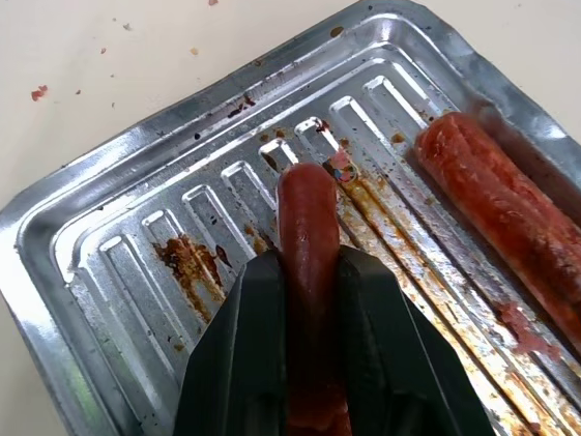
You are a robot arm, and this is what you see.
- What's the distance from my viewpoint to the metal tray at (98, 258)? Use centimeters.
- Approx. 11.2 centimeters.
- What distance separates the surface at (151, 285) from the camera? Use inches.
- Approx. 4.4 inches.
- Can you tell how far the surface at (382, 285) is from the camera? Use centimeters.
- Approx. 7.5 centimeters.
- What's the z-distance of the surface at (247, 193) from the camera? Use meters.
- Approx. 0.120 meters.
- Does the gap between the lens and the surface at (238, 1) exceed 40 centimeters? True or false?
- False.
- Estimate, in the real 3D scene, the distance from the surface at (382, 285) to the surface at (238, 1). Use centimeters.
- Approx. 12.0 centimeters.
